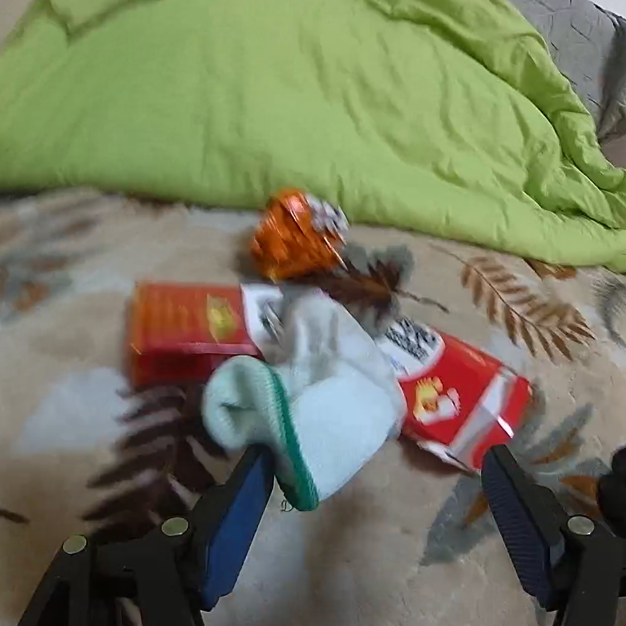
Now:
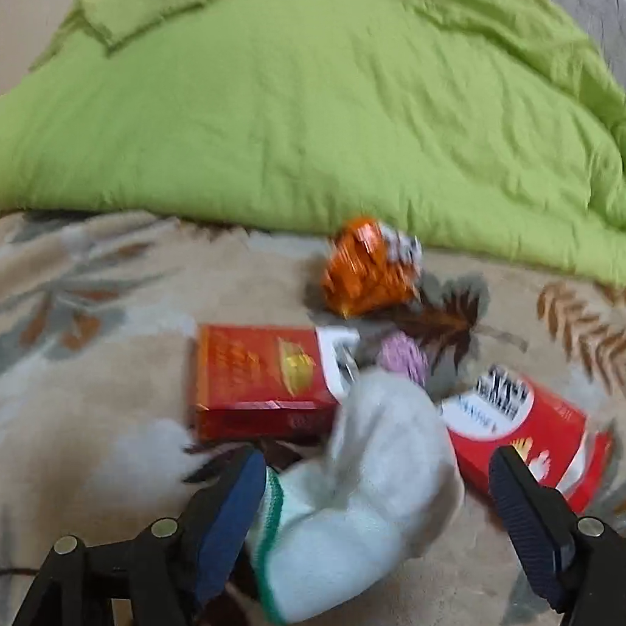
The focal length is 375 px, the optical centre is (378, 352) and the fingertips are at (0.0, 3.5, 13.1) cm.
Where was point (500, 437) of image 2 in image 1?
[411, 378]
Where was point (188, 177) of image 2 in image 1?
[135, 156]
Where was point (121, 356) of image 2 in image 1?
[66, 316]
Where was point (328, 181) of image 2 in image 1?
[263, 159]
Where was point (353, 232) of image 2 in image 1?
[281, 202]
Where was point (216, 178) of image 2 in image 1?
[161, 157]
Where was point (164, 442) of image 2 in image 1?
[102, 387]
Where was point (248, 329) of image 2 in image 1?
[180, 286]
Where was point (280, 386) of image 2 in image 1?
[206, 334]
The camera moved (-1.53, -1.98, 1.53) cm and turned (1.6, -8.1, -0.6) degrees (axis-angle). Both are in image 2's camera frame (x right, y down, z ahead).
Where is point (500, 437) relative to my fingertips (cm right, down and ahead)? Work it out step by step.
Same point in image 1: (411, 378)
Lens distortion: too large to triangulate
Depth by eye: about 16.4 cm
Right of the camera: about 5.6 cm
Down from the camera: about 3.9 cm
From the fingertips = (right, down, depth) - fingertips = (5.6, 3.9, 16.4) - (0.0, 3.5, 13.1) = (5.6, 0.4, 3.3) cm
Between the fingers? no
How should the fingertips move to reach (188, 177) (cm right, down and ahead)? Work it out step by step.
Same point in image 1: (135, 156)
Lens distortion: too large to triangulate
Depth by eye: about 25.5 cm
Right of the camera: about -15.6 cm
Down from the camera: about -14.4 cm
From the fingertips = (right, down, depth) - fingertips = (-15.6, -14.4, 25.5) - (0.0, 3.5, 13.1) = (-15.6, -17.9, 12.4) cm
Between the fingers? no
